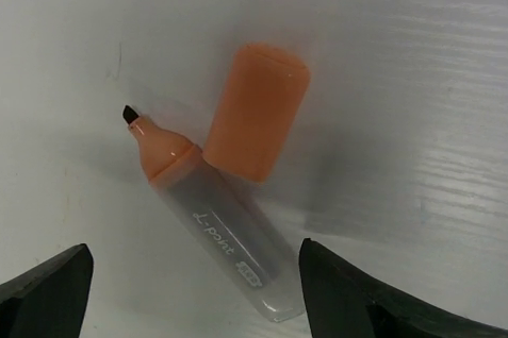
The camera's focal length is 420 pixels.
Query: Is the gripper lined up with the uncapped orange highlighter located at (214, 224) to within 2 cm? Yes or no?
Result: yes
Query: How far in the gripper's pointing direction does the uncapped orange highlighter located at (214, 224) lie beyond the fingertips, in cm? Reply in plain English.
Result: Looking down the gripper's axis, the fingertips are behind the uncapped orange highlighter located at (214, 224) by 1.3 cm.
